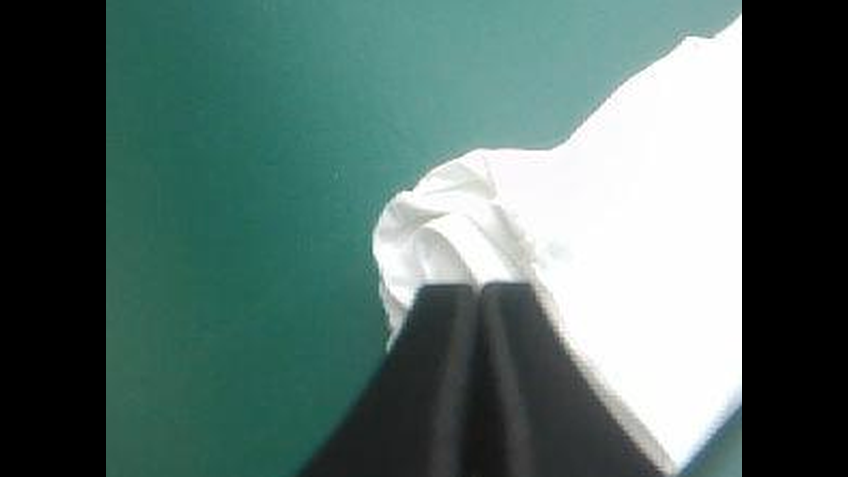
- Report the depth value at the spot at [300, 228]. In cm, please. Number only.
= 53.0
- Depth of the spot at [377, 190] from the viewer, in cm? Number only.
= 52.9
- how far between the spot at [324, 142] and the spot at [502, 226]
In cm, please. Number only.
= 11.1
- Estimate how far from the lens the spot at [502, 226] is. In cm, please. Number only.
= 49.1
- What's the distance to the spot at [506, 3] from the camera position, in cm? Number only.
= 55.4
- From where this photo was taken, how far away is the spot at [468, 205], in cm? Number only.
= 50.4
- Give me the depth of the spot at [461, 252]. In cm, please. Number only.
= 48.3
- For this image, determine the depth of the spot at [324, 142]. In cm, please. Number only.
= 54.4
